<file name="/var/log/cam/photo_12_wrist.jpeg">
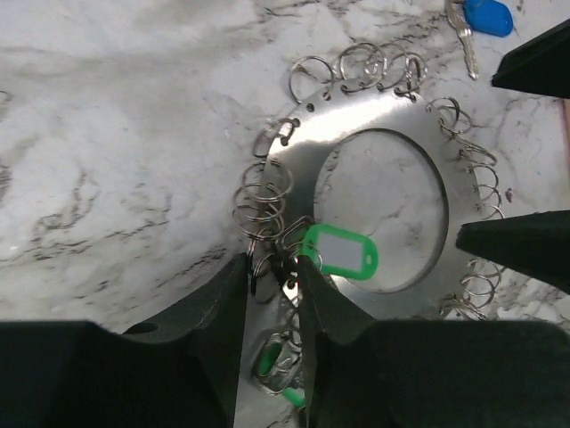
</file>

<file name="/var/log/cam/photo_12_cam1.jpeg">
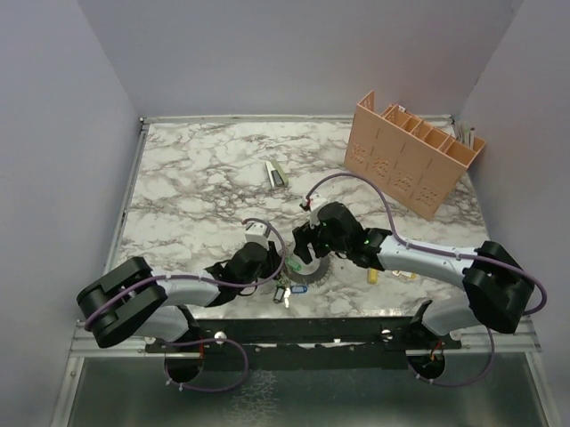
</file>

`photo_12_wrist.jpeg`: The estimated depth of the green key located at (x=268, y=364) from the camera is 0.154 m.
